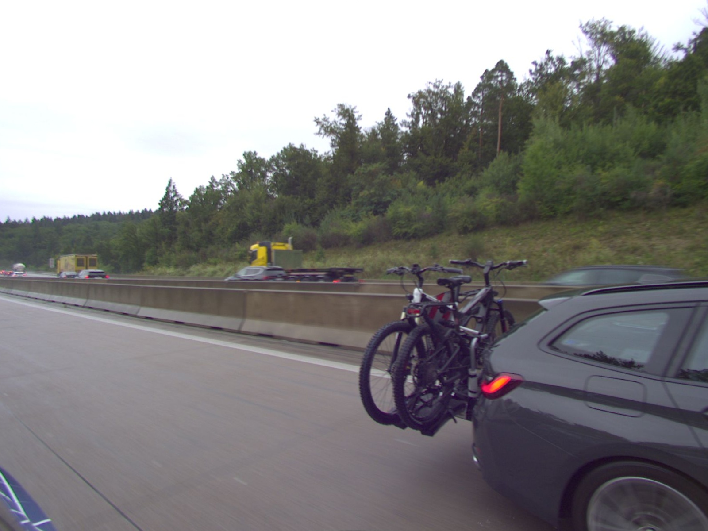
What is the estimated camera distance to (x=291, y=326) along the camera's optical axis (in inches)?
370

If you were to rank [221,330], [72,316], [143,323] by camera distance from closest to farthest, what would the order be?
[221,330] < [143,323] < [72,316]

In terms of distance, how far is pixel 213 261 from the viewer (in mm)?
59775

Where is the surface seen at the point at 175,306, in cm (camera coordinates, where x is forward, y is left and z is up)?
(1292, 522, -117)

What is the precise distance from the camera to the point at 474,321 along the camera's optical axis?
2896mm

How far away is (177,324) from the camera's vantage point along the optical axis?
12669mm

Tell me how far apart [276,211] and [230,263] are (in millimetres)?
19060

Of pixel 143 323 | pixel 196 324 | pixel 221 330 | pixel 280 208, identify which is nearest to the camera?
pixel 221 330

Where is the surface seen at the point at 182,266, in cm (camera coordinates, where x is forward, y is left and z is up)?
(6540, 2553, -6)

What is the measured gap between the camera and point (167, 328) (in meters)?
12.3

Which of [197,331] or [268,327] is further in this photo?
[197,331]

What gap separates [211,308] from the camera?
11550 mm

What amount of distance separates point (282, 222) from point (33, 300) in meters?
52.8

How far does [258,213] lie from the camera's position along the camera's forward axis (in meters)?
79.3

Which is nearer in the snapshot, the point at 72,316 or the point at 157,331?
the point at 157,331

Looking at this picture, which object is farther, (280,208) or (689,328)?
(280,208)

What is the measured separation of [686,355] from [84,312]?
66.0 ft

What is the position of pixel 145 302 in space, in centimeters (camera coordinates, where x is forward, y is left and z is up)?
(1429, 676, -115)

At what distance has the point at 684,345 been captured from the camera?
6.43ft

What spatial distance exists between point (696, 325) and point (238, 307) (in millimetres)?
9361

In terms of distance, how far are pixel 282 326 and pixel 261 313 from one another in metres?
0.75

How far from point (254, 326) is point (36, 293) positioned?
74.0ft

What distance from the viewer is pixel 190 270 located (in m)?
62.7
